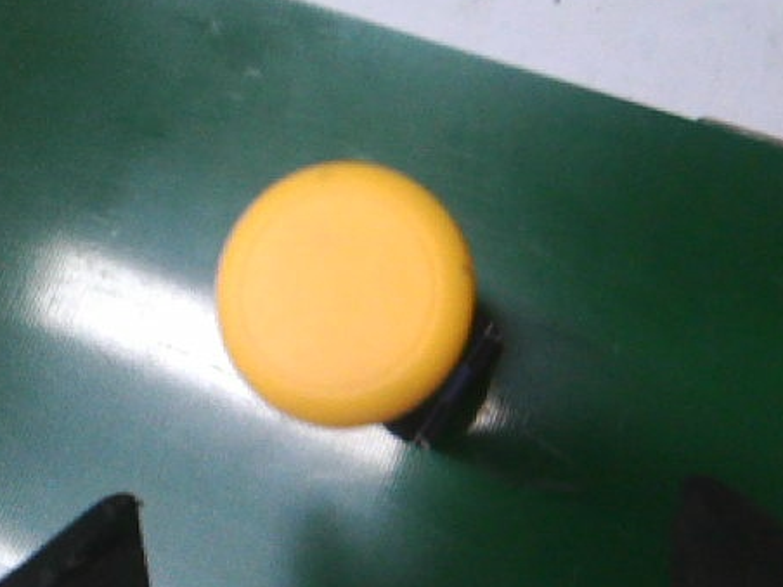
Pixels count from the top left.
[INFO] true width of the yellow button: 35 millimeters
